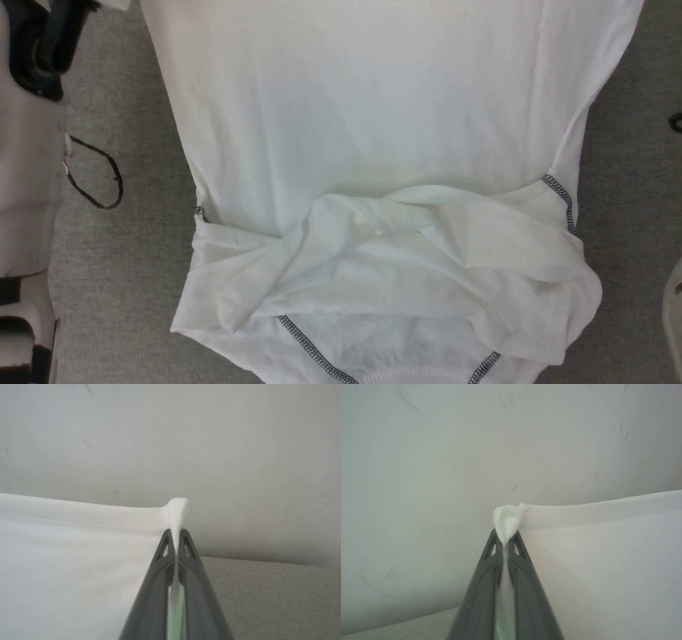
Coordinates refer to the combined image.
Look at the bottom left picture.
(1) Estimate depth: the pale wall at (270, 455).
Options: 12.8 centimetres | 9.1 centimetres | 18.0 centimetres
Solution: 18.0 centimetres
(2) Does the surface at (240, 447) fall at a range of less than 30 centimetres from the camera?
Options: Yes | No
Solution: Yes
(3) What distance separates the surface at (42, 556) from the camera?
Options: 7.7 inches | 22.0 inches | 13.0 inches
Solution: 7.7 inches
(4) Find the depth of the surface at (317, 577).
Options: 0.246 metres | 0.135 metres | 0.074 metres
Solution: 0.246 metres
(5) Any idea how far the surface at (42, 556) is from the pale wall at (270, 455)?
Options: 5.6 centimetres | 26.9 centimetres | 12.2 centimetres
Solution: 26.9 centimetres
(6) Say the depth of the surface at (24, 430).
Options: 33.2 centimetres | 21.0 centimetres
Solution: 21.0 centimetres
